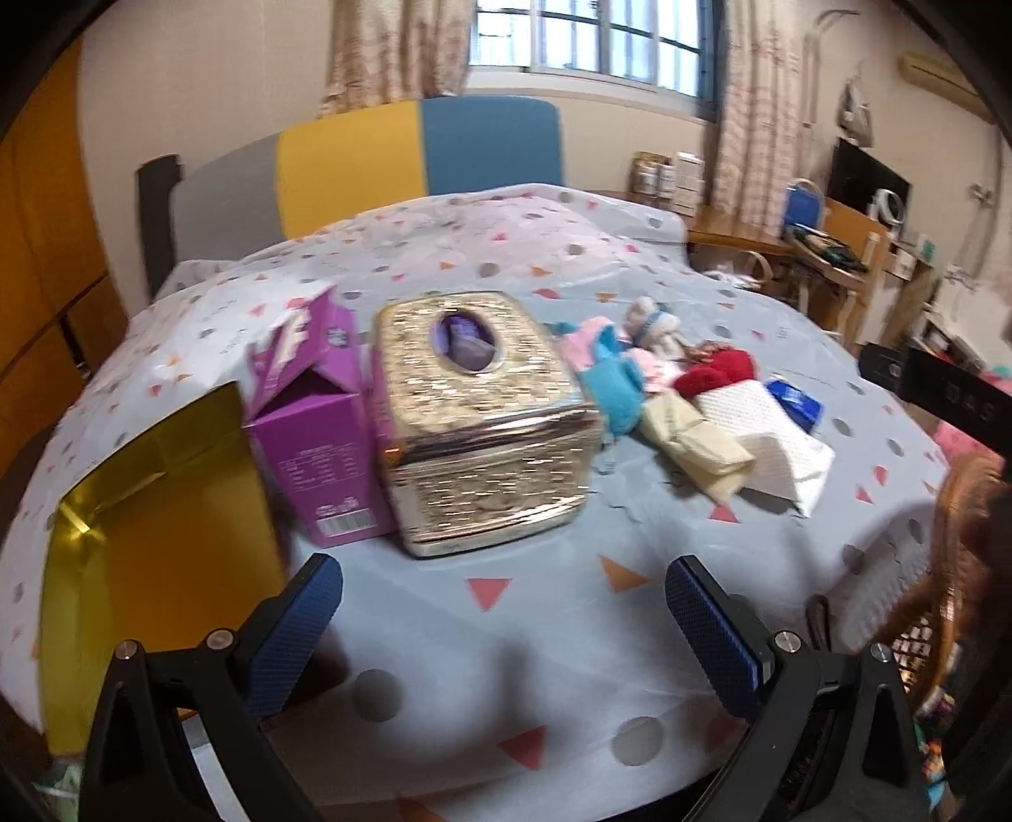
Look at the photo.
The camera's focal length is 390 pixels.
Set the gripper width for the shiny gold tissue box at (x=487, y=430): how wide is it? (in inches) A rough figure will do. 4 in
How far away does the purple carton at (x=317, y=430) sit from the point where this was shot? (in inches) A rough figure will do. 7 in
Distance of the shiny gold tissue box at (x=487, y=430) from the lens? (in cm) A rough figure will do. 19 cm
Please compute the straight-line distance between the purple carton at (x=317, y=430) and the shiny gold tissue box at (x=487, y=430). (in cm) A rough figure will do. 9 cm
